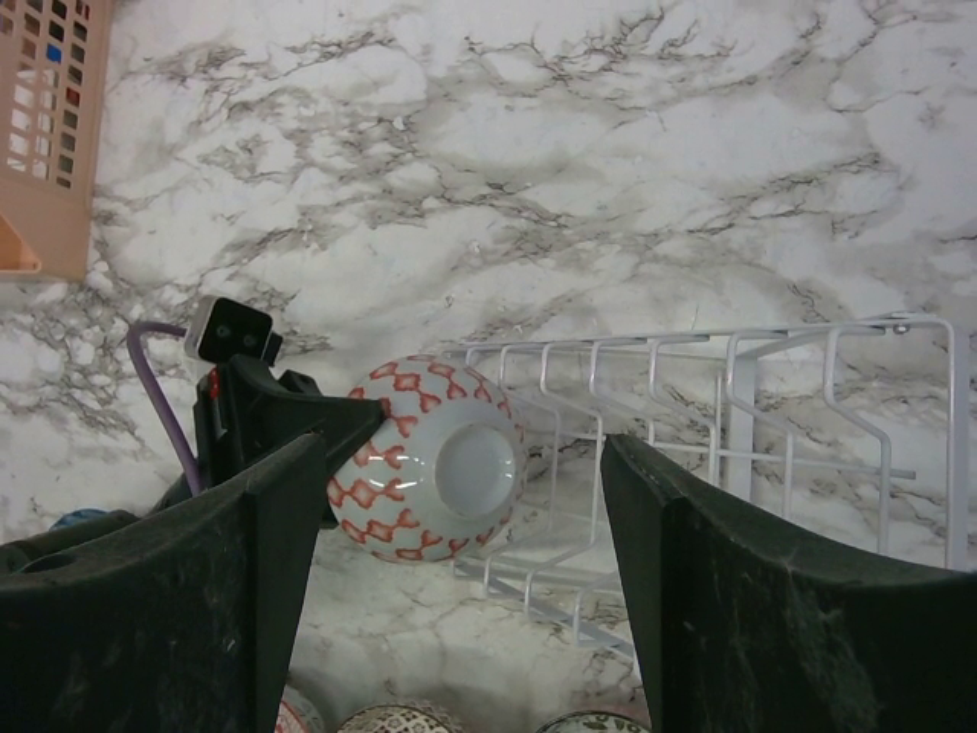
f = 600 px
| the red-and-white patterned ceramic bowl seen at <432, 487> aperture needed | 3.2 inches |
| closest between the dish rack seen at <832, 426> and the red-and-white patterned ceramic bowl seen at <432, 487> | the red-and-white patterned ceramic bowl |
